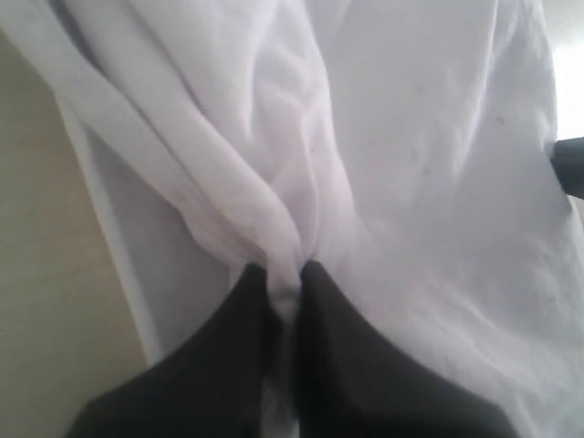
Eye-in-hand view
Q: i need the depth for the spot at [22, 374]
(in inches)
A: 4.3 inches
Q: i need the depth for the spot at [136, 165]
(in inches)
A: 4.8 inches
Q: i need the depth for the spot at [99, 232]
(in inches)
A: 4.8 inches
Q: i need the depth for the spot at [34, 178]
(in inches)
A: 4.6 inches
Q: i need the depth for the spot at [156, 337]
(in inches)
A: 4.9 inches
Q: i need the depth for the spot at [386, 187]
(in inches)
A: 6.8 inches
